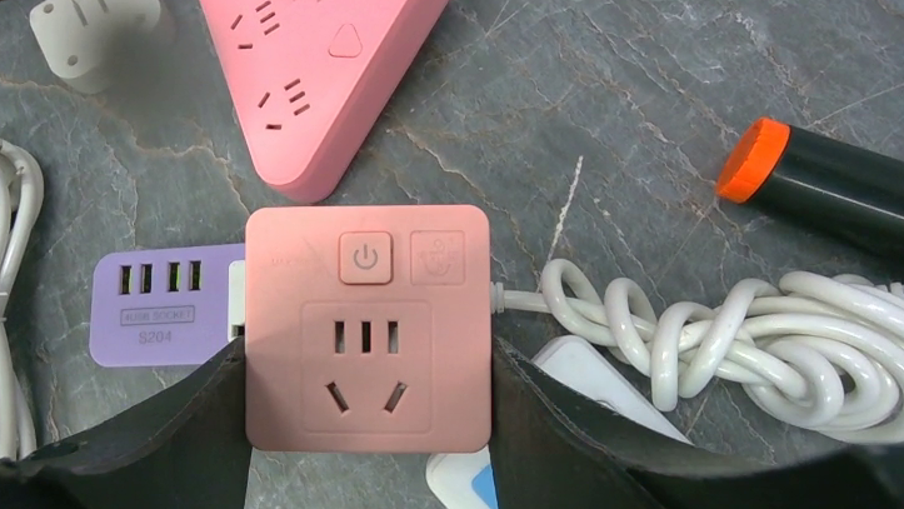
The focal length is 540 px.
What's nearer the camera in this picture, the pink cube socket adapter seen at x=369, y=355 or the orange cap?
the pink cube socket adapter
I'm curious how wide the pink cube socket adapter seen at x=369, y=355 is.
5.8 cm
I need to know which of the purple power strip and the white plug seen at x=79, y=21 is farther from the camera.
the white plug
